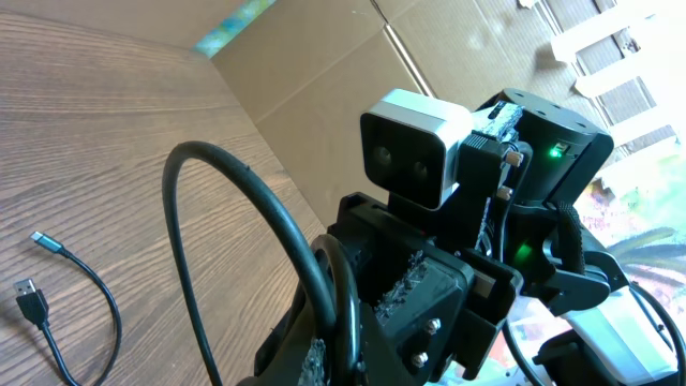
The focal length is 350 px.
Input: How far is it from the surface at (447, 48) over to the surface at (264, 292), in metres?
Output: Roughly 0.682 m in a straight line.
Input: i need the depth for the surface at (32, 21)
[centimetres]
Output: Looks like 50.0 cm.
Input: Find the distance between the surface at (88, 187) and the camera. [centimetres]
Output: Close to 44.2 cm.
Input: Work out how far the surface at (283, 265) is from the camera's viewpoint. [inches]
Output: The camera is 28.6 in from the surface at (283, 265).
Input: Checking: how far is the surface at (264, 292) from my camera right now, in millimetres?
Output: Its depth is about 628 mm.
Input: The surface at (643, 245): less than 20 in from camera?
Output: nope
